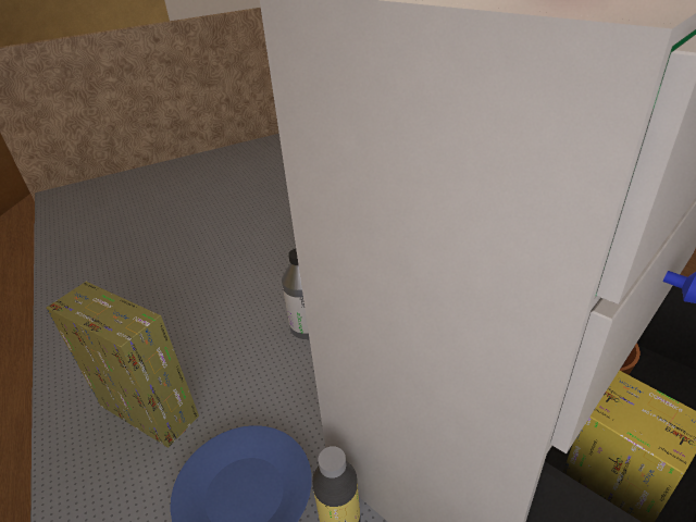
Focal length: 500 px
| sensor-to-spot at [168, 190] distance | 137 cm |
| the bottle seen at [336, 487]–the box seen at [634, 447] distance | 30 cm |
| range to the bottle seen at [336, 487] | 55 cm |
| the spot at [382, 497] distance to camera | 60 cm |
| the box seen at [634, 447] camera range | 39 cm |
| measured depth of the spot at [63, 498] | 67 cm |
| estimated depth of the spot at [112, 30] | 130 cm |
